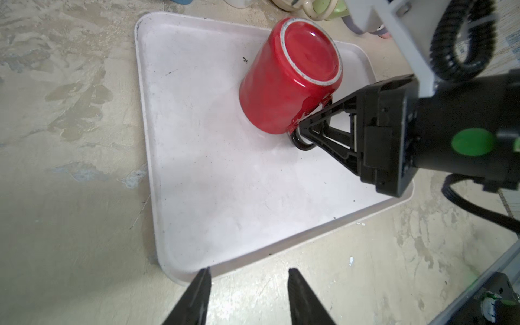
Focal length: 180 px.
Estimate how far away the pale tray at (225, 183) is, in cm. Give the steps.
True size ≈ 26.0 cm
Edges: (208, 19), (295, 245)
Size in pixels = √((295 − 208)² + (245 − 19)²) = 242 px
Distance = focal length × true size / size in pixels = 180 × 26.0 / 242 = 19.3 cm
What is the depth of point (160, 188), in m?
0.17
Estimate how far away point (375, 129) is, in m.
0.12
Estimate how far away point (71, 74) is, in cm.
16.3
